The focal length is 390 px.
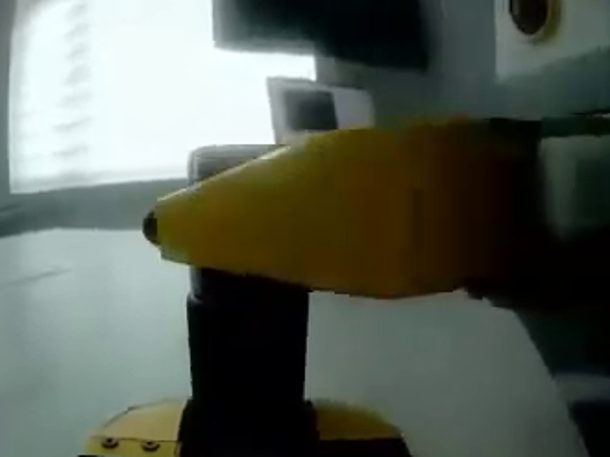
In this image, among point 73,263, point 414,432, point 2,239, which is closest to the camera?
point 414,432

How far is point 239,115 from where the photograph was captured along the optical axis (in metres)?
1.357

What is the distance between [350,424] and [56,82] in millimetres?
2123

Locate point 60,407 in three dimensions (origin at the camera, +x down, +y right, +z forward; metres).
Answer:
(0.101, -0.130, 0.168)

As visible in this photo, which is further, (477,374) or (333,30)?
(333,30)

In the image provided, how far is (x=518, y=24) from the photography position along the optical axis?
0.401 ft

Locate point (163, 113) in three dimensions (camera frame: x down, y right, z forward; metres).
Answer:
(-0.465, -0.552, 1.447)

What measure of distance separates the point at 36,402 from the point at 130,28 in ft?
5.690

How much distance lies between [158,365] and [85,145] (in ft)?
5.559

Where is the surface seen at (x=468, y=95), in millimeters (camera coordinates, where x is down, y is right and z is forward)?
(-407, 528, 1106)

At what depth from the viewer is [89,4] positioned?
1.508 meters

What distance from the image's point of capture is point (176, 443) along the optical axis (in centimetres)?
8.4

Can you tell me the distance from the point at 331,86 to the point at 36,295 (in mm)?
942

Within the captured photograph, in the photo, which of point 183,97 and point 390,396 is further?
point 183,97

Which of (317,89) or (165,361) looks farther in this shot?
(317,89)

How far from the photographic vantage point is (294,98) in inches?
39.21

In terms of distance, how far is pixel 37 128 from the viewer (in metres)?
1.670

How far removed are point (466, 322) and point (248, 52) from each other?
818 millimetres

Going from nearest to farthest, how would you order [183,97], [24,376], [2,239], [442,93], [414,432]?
1. [414,432]
2. [24,376]
3. [2,239]
4. [442,93]
5. [183,97]

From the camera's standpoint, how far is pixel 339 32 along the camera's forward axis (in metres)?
0.956

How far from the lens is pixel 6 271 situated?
49.9 cm

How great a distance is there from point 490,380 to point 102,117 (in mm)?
1771

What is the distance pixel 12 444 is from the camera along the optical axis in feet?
0.414
